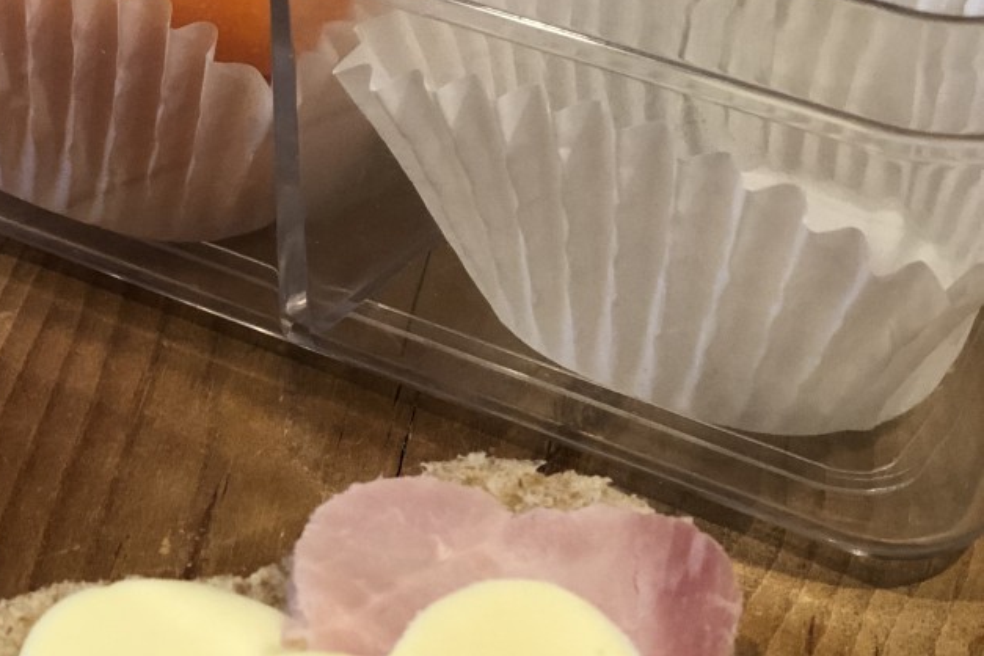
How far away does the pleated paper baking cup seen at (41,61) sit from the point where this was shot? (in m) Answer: 0.297 m
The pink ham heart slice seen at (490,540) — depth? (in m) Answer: 0.243 m
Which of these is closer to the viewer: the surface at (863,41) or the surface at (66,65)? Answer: the surface at (863,41)
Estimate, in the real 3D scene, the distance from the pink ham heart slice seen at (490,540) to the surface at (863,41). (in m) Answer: 0.066 m
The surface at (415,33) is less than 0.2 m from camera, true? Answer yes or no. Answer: no
